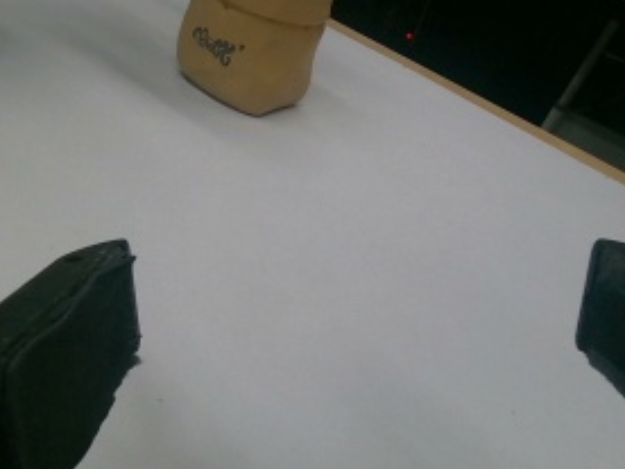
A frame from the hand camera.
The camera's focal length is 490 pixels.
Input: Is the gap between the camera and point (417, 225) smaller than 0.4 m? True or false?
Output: true
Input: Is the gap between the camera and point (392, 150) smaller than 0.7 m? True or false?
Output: true
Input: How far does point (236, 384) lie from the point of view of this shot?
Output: 0.156 m
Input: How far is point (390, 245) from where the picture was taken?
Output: 0.235 m
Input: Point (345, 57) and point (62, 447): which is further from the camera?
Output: point (345, 57)
